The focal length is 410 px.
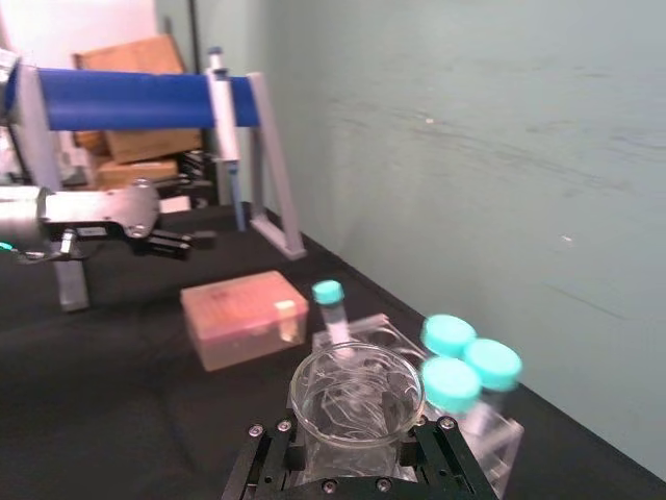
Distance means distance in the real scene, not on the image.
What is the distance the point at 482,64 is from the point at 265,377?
0.600m

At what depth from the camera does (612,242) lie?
0.563 metres

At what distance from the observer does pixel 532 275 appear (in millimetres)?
679

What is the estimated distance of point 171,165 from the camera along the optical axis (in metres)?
2.019

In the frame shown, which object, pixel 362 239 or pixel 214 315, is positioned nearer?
pixel 214 315

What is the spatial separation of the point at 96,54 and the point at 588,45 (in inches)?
82.89

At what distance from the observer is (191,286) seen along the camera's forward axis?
0.559m

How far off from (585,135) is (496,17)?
0.238m

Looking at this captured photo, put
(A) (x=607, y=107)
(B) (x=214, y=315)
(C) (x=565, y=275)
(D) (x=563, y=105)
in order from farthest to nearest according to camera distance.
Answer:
1. (C) (x=565, y=275)
2. (D) (x=563, y=105)
3. (A) (x=607, y=107)
4. (B) (x=214, y=315)

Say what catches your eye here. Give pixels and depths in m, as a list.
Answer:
- blue bar [147,99]: 0.508 m

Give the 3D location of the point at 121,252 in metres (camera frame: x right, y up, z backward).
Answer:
(-0.329, -0.002, -0.639)

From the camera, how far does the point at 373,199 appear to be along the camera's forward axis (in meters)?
0.993

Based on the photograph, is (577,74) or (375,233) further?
(375,233)

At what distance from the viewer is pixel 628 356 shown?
58.1 cm

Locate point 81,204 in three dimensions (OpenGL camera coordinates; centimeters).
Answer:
(-22.9, 4.3, -37.3)

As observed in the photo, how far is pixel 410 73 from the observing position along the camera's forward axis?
81.0 cm

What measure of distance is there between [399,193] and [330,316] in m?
0.621

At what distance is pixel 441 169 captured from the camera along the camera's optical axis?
31.29 inches
